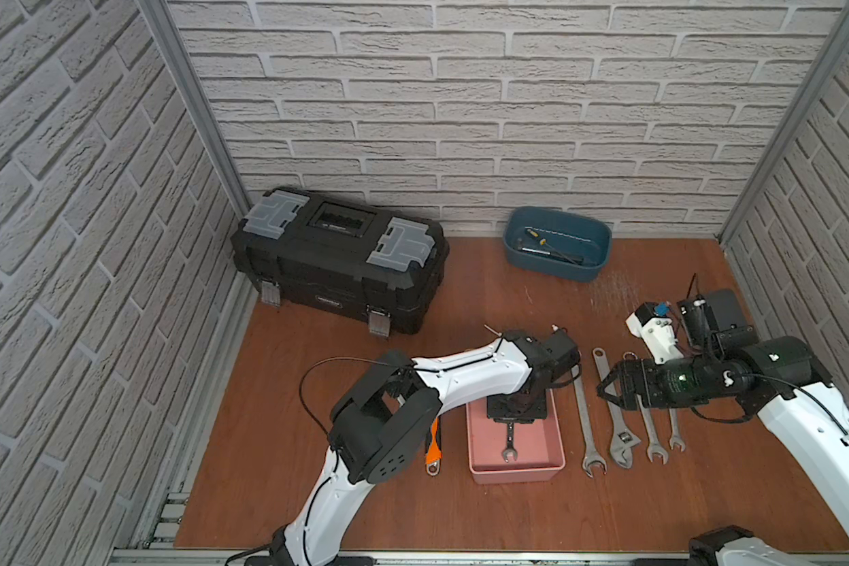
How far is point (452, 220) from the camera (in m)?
1.24
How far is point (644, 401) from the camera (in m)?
0.64
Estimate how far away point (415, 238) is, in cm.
98.1
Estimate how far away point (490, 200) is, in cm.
119.3
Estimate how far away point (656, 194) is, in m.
1.18
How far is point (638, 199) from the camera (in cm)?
118.8
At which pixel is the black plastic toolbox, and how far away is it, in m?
(405, 259), 0.938 m
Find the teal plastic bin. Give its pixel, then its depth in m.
(564, 243), 1.214 m
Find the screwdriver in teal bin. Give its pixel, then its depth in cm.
(544, 241), 120.3 cm
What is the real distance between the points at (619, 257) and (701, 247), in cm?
21.9
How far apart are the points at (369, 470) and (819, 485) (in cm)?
44.2
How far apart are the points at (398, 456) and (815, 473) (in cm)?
40.9
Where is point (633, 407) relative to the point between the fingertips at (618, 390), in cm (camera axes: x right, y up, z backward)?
-0.9, -0.3, 9.2
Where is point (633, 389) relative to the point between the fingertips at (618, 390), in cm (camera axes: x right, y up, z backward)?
-0.9, 2.2, 9.2
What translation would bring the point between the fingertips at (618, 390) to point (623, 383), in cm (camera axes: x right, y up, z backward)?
-2.1, 3.0, 9.0
